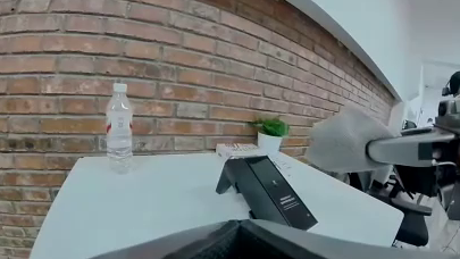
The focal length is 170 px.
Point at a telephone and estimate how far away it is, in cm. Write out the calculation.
Pixel: (268, 190)
Opposite edges: (226, 162), (315, 224)
Span in pixels = sqrt((315 - 226)^2 + (224 - 162)^2) = 108 px
Physical span ≈ 21.4 cm
Depth = focal length * physical span / span in pixels = 170 * 21.4 / 108 = 33.7 cm
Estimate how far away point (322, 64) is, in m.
0.90
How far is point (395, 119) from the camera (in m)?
2.11
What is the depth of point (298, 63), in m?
0.79
